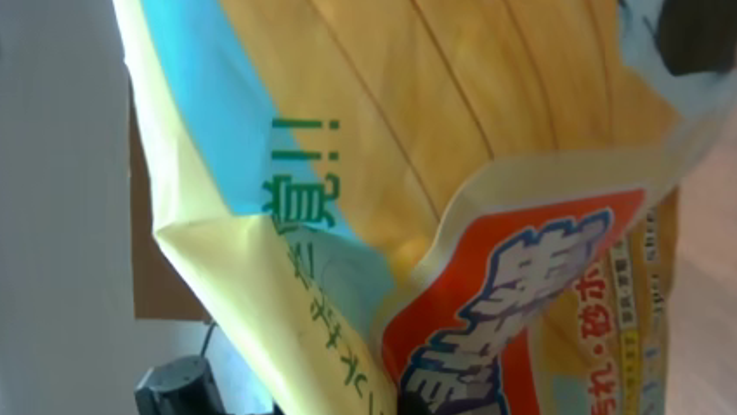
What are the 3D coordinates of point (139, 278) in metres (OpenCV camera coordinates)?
(-0.451, 0.140, 1.115)

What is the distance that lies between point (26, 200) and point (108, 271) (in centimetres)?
49.8

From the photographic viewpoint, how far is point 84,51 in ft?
8.514

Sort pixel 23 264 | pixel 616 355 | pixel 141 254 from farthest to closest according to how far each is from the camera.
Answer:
1. pixel 23 264
2. pixel 141 254
3. pixel 616 355

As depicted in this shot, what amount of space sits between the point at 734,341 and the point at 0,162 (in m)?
2.999

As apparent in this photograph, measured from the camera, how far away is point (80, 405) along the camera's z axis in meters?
2.953

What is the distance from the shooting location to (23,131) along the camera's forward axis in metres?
2.620

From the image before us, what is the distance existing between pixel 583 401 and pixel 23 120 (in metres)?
3.012

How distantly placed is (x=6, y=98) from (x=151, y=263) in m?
2.021

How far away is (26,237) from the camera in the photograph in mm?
2716

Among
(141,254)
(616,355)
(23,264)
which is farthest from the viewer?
(23,264)

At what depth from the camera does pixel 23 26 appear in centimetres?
254.8

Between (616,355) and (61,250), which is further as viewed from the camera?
(61,250)

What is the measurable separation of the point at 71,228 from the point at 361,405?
3029mm

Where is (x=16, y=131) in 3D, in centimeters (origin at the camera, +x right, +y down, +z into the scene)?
(-162.8, -35.4, 261.5)

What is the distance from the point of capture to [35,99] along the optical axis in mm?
2602

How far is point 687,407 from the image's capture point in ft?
1.508

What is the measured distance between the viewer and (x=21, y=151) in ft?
8.645

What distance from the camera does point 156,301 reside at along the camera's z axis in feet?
3.688

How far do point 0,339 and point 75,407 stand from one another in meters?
0.509

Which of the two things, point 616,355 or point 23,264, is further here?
point 23,264

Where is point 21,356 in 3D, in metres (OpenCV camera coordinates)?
(-1.746, 0.751, 2.840)
